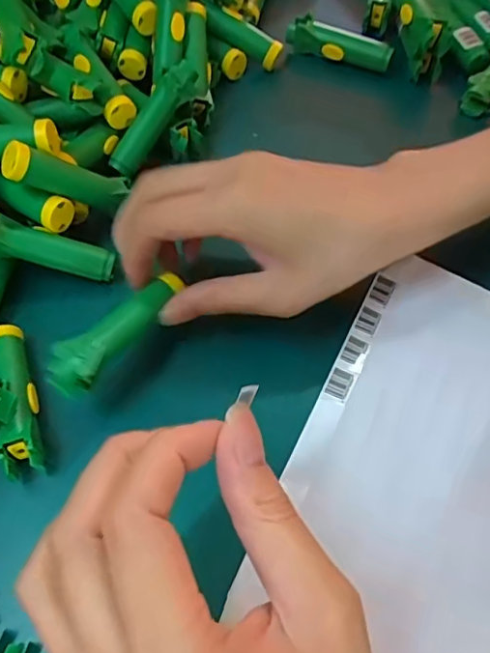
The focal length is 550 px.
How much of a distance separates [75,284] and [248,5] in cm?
25.9

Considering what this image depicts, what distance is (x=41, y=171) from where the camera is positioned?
289mm

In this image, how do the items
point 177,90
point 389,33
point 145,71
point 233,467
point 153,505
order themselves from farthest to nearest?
point 389,33 → point 145,71 → point 177,90 → point 233,467 → point 153,505

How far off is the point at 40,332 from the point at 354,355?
0.173m

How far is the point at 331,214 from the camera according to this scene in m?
0.243

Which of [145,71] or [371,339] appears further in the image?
[145,71]

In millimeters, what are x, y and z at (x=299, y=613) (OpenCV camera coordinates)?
(15, 80, 150)

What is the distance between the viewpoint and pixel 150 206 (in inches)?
9.91

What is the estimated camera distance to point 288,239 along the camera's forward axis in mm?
246

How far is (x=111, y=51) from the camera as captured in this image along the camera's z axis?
378 millimetres

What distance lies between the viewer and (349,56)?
0.403 m

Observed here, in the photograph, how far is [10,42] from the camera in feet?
1.018

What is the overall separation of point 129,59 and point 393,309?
24.3cm

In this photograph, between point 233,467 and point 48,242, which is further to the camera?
point 48,242

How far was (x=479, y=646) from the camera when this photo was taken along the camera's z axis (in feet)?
0.752

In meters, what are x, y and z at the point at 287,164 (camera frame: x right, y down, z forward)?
(0.019, -0.072, 0.249)

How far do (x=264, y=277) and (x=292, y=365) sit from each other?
0.054 metres

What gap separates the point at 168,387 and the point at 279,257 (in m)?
0.091

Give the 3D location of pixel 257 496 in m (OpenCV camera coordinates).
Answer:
(0.004, 0.051, 0.162)

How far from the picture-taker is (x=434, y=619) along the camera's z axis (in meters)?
0.237

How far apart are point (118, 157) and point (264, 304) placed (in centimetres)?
14.9

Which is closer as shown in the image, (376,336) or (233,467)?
(233,467)

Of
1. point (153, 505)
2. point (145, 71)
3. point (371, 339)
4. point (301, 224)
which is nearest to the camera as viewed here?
point (153, 505)
